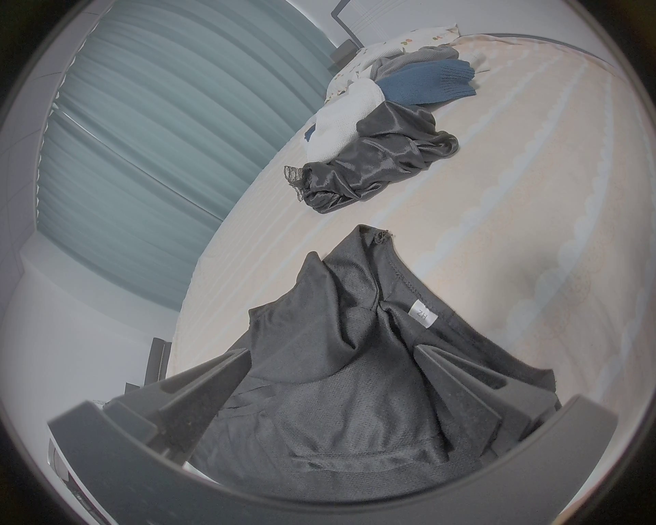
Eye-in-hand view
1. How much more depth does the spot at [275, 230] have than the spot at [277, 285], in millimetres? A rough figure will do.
100 mm.
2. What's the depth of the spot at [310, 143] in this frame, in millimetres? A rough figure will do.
258 mm.
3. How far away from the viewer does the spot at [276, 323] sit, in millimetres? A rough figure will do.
197 mm.
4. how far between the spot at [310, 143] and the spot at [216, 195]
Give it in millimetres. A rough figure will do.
1437 mm.
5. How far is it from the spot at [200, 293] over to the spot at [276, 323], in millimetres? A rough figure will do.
667 mm.
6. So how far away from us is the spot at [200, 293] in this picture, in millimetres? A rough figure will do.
654 mm.
